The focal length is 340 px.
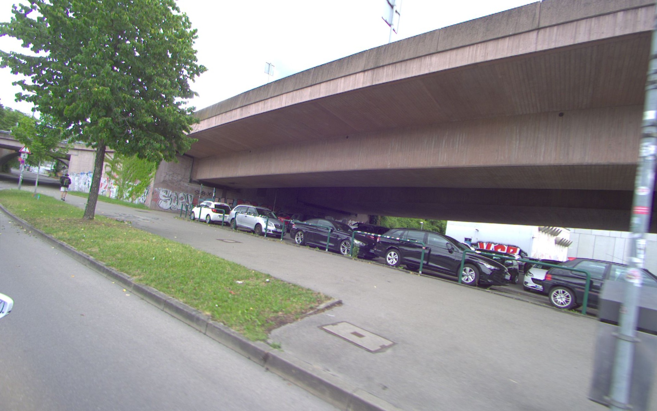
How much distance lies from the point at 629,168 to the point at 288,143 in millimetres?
17393

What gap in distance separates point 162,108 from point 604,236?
281 ft

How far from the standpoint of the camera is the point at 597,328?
6.52 m

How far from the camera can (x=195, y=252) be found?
27.1 feet

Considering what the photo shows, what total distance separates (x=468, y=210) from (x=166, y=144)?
23697 millimetres

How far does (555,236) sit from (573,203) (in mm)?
35114

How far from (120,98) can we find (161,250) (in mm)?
4504

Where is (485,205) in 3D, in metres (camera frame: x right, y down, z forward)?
(11.39, -0.63, 24.68)

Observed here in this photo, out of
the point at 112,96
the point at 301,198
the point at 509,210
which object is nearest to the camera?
the point at 112,96

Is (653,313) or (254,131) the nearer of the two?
(653,313)

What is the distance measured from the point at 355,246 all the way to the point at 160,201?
24226 millimetres

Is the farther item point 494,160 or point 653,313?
point 494,160

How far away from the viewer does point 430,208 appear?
2971cm

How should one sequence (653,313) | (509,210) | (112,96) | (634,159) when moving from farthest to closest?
(509,210)
(634,159)
(112,96)
(653,313)

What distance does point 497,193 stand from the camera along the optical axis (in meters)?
23.9

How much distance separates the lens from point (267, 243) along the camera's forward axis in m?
13.9

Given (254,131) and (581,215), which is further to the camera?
(581,215)

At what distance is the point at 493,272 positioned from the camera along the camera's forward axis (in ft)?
32.4

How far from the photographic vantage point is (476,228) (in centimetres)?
4849

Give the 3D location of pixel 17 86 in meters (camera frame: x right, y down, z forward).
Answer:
(-9.21, -3.65, 9.95)

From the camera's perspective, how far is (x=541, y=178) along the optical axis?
47.7 ft

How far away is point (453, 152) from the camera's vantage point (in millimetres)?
15007

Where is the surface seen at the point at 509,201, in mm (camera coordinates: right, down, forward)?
(12441, -857, 23394)
